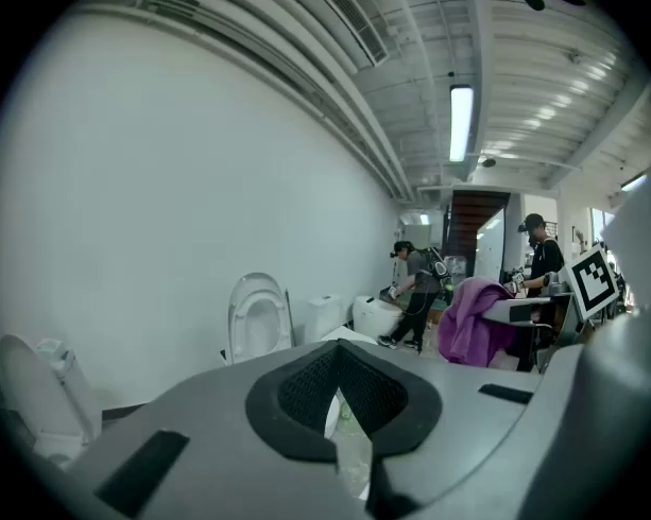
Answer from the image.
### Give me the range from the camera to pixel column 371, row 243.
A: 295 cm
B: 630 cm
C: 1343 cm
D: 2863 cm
A

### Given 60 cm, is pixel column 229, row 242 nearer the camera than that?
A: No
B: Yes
A

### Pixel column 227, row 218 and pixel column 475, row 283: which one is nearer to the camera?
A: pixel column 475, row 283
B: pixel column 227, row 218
A

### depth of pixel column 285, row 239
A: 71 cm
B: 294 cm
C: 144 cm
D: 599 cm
C

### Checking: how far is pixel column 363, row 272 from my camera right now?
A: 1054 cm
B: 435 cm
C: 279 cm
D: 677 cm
C

